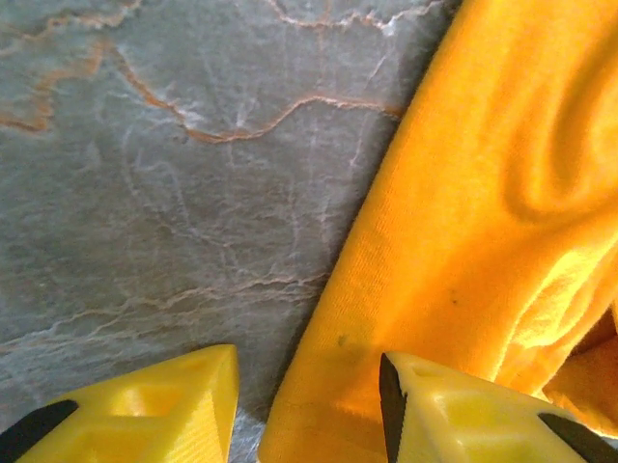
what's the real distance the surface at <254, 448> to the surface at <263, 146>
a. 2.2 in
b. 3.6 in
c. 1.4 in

b. 3.6 in

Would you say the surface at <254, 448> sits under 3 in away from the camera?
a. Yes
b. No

b. No

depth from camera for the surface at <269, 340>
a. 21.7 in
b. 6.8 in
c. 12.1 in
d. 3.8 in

d. 3.8 in

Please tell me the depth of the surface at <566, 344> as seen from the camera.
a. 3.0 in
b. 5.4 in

b. 5.4 in

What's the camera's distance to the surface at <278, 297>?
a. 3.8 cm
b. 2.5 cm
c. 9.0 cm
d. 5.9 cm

c. 9.0 cm

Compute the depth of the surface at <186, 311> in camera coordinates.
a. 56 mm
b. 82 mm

b. 82 mm

